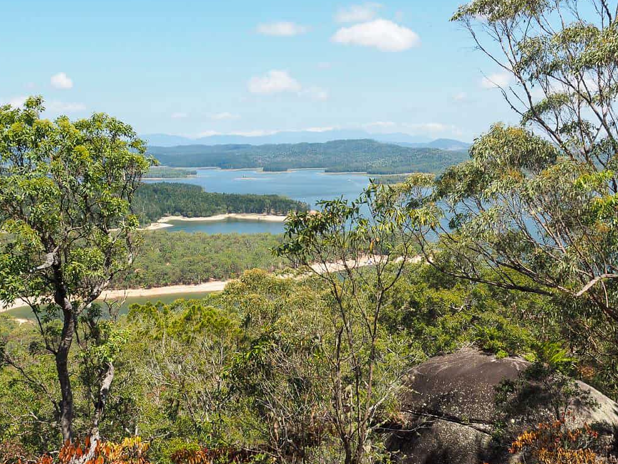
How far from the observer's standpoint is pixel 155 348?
1511 cm

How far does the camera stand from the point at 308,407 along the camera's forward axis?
26.3ft

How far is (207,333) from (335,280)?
733cm

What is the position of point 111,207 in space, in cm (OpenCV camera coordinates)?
(-372, -46, 929)

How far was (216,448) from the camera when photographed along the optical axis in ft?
29.7

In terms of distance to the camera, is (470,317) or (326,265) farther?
(470,317)

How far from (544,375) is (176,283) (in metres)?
71.8

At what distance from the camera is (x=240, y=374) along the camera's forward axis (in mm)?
8710

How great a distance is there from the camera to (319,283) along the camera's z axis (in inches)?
629

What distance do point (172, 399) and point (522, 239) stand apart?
945 cm

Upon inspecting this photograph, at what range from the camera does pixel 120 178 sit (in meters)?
9.73

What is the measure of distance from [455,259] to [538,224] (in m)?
2.02

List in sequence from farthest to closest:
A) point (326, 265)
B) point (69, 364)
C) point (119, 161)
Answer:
point (69, 364) → point (119, 161) → point (326, 265)

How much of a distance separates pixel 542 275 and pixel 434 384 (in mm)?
4120

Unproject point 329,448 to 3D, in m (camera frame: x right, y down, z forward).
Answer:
(0.40, 4.24, 9.53)

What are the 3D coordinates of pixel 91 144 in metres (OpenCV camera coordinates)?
(-4.09, -1.64, 9.31)

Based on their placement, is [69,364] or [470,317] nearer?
[69,364]

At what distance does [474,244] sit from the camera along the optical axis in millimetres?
10688

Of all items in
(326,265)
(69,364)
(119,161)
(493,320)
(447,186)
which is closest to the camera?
(326,265)

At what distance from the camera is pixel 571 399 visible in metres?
10.5

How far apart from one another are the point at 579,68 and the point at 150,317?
15.8 meters

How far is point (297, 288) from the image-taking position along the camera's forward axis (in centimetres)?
1938

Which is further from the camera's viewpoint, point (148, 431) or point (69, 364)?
point (69, 364)
